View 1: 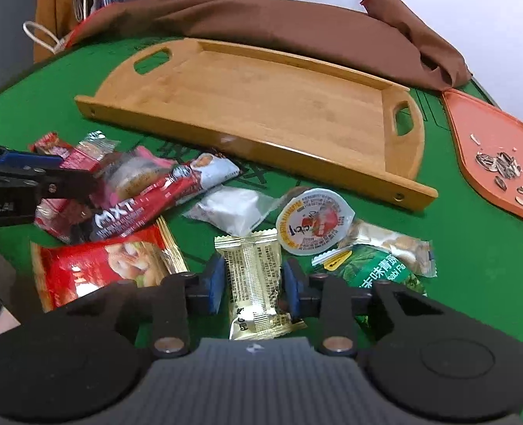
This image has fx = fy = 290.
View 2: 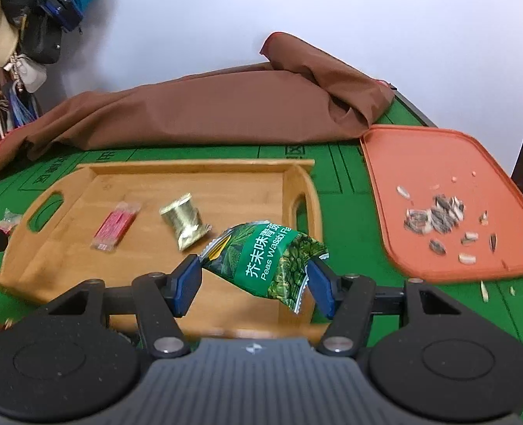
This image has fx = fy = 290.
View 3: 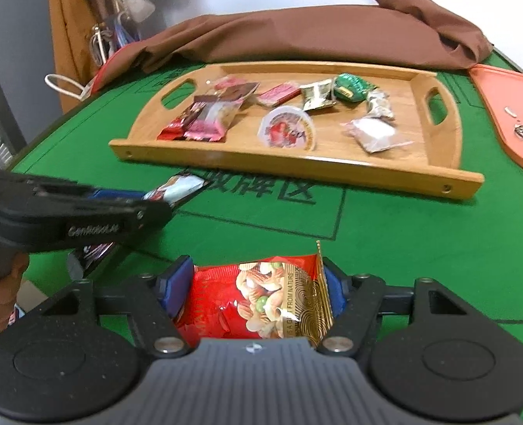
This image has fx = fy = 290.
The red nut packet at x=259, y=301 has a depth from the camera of 11 cm.
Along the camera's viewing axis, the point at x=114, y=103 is 50 cm out.
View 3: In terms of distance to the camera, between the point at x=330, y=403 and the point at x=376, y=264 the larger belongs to the point at x=376, y=264.
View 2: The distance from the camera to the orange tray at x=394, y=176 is 39 cm.
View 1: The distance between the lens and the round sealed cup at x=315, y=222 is 17 cm.
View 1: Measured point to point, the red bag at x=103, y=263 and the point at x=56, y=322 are 8 cm apart.
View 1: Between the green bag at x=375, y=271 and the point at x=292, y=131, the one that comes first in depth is the green bag at x=375, y=271.
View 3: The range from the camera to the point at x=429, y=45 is 41 cm.
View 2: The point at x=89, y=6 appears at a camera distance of 75 cm.
